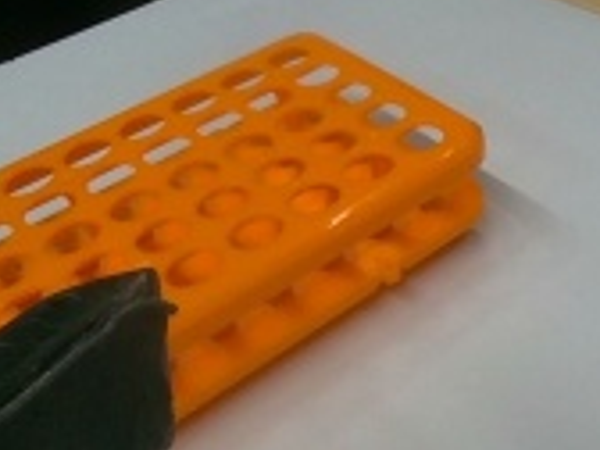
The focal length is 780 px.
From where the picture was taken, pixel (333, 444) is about 24.4 cm away.
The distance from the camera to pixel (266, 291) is 24.6 cm.
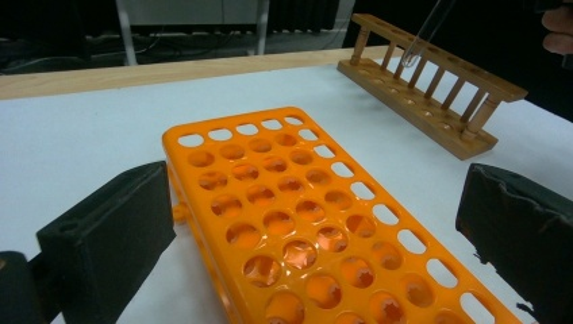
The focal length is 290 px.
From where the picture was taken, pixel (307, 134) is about 25.8 cm away.
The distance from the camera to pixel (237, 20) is 172.6 cm.
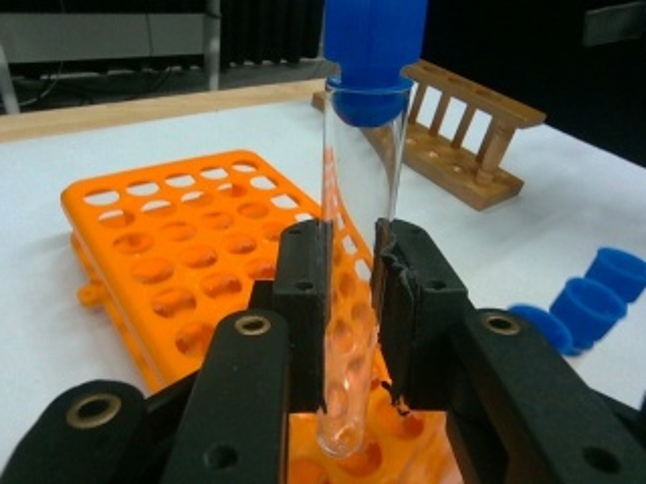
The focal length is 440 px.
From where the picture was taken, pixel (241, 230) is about 22.8 cm away.
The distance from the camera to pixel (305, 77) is 250.1 cm.
